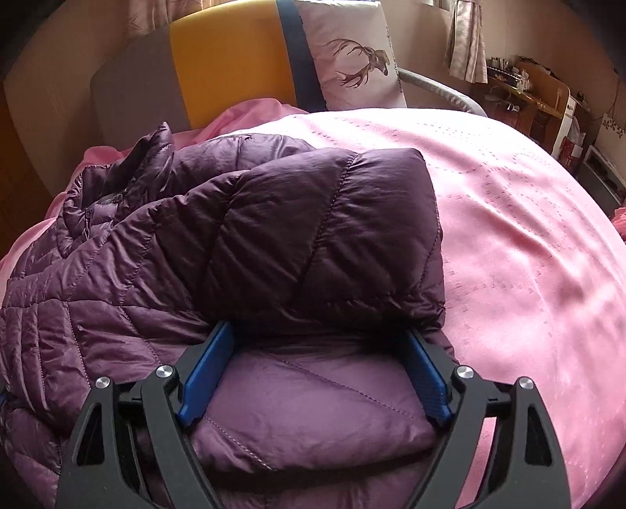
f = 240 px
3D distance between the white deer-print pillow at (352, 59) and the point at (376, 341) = 86.3 cm.
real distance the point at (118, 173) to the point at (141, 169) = 8.0 cm.
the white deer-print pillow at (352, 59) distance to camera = 58.8 cm.
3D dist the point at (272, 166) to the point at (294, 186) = 2.0 cm.
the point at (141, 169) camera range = 17.0 cm.
